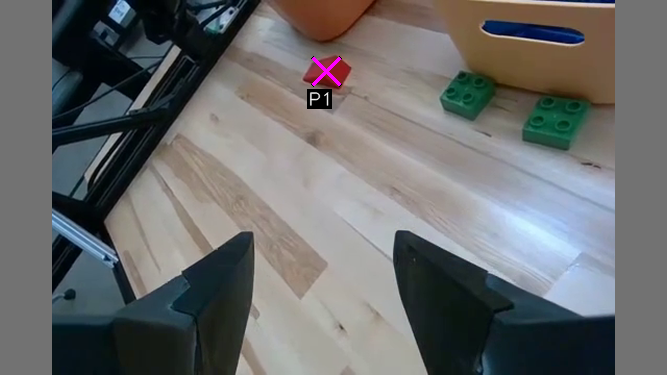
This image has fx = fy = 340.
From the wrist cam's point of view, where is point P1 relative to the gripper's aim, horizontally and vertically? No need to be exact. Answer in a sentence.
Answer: You'd go 3 cm right and 5 cm up.
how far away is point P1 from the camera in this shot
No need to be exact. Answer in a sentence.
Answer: Its depth is about 41 cm.
